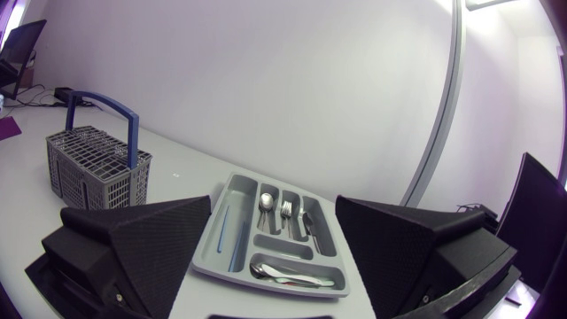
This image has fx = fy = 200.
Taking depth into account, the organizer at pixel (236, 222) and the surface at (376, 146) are 66 centimetres apart.
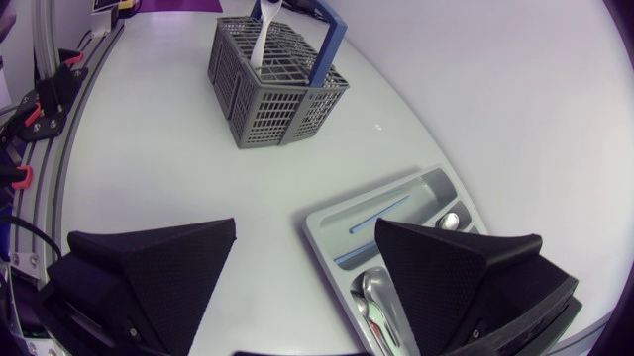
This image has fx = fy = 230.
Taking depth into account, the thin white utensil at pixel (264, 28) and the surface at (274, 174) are 19 centimetres apart.
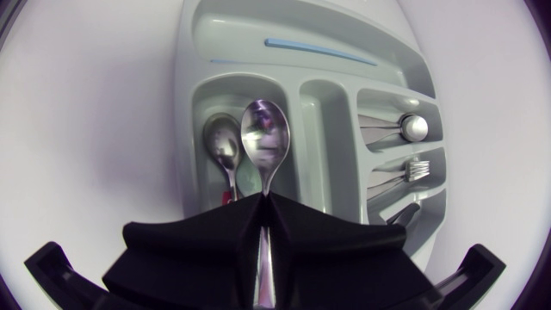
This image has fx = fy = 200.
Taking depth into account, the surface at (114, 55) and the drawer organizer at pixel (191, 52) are 8 centimetres apart.
